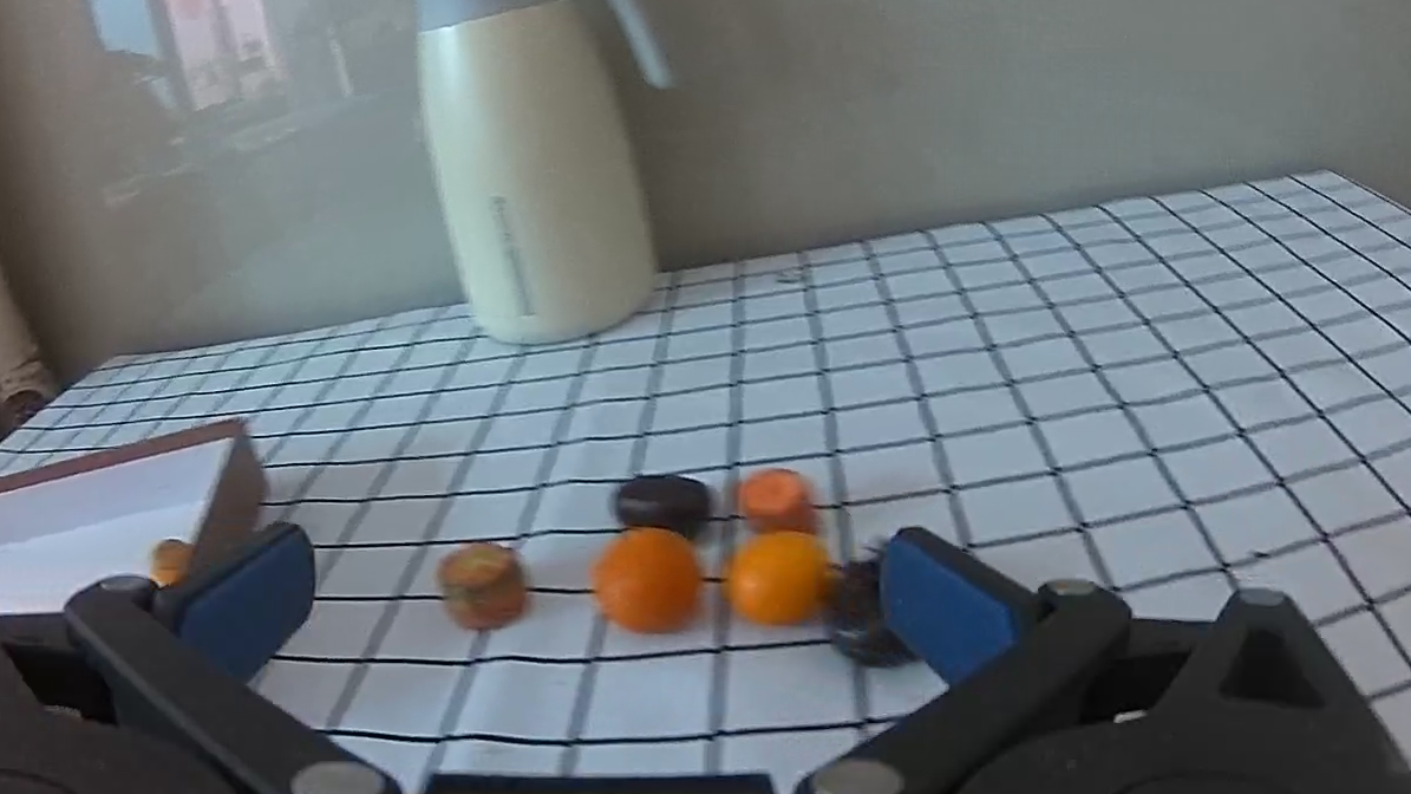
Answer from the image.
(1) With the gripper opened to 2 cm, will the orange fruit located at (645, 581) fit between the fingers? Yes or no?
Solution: no
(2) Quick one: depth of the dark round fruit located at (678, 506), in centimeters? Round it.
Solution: 34 cm
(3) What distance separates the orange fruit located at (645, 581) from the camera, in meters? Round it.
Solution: 0.29 m
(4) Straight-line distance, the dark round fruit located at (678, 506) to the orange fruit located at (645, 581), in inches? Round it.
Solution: 2 in
